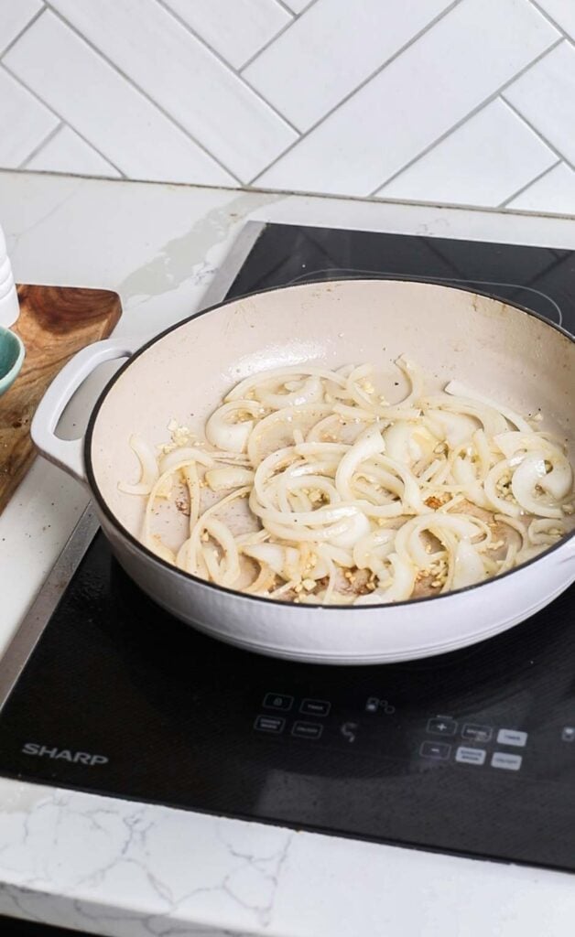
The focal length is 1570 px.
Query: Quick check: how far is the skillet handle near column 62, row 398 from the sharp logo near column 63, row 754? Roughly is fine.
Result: about 20 cm
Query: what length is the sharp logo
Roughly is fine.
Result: about 4 cm
